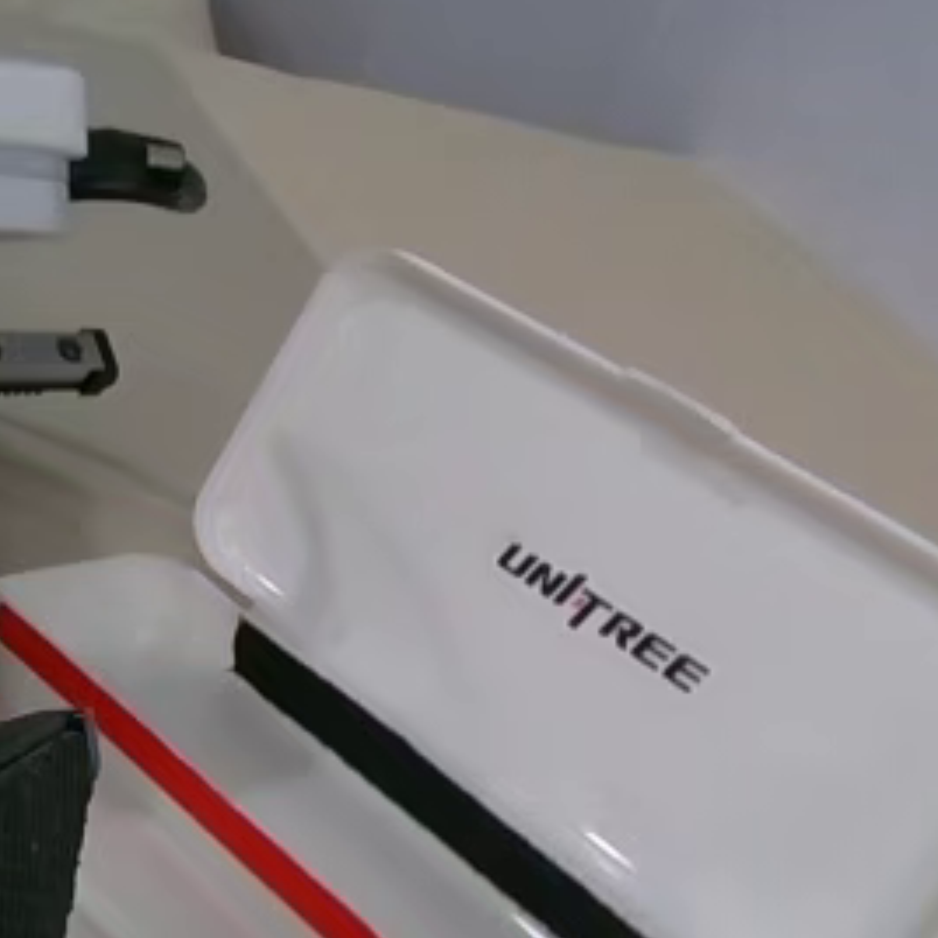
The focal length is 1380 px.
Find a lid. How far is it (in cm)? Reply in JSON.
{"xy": [694, 666], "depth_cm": 29.7}
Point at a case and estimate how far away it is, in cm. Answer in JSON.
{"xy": [554, 719], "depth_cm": 31.2}
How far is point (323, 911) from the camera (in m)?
0.28
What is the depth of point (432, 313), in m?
0.33
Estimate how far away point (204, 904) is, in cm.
27.7
